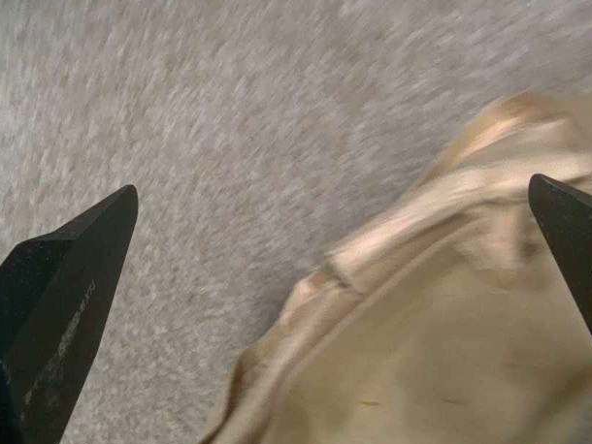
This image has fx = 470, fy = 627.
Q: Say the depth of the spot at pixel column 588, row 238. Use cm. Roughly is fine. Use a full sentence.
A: The distance from the camera to the spot at pixel column 588, row 238 is 10 centimetres.
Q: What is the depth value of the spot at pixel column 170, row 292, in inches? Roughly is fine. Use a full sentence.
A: Relative to the camera, the spot at pixel column 170, row 292 sits at a depth of 9 inches.
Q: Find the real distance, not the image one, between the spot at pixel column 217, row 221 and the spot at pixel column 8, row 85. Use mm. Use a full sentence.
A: distance from the spot at pixel column 217, row 221 to the spot at pixel column 8, row 85 is roughly 119 millimetres
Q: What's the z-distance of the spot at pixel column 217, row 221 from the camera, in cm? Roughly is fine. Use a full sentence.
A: The spot at pixel column 217, row 221 sits 22 centimetres from the camera.
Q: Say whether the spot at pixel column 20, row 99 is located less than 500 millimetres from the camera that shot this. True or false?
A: True.
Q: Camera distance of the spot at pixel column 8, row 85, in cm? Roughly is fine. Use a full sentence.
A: From the lens, the spot at pixel column 8, row 85 is about 23 centimetres away.
